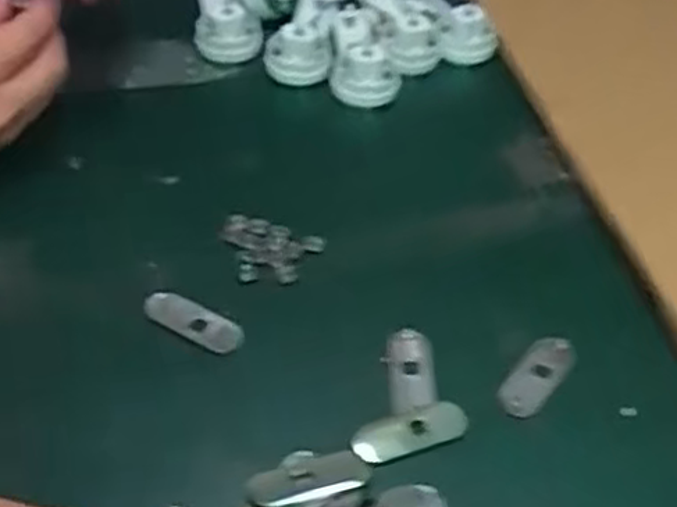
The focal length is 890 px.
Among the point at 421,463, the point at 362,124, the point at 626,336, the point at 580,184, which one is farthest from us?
the point at 362,124

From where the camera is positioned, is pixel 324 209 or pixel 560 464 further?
pixel 324 209

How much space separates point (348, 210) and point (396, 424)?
0.154 meters

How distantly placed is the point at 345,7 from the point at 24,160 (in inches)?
9.77

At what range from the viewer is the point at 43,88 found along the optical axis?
1.543ft

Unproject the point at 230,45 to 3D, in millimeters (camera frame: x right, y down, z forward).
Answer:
(-72, -139, 592)

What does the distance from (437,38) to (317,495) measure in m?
0.333

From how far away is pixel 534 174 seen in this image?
1.691 ft

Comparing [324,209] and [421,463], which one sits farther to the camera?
[324,209]

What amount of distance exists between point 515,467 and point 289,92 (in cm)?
29.0

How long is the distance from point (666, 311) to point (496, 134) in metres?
0.168

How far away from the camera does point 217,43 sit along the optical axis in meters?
0.590

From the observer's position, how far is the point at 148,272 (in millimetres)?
445

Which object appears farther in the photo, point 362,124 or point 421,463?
point 362,124

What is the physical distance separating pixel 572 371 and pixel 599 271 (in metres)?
0.071

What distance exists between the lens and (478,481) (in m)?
0.380

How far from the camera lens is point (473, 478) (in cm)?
38.1

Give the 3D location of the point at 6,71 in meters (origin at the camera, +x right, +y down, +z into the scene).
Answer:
(-0.171, -0.094, 0.456)

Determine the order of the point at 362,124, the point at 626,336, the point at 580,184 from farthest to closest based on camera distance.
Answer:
the point at 362,124, the point at 580,184, the point at 626,336

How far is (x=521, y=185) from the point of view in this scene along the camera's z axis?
512 mm

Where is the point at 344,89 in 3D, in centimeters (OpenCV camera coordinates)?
(0.3, -10.2, 55.7)

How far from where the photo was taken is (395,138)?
549 mm

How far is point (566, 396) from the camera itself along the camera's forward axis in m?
0.406
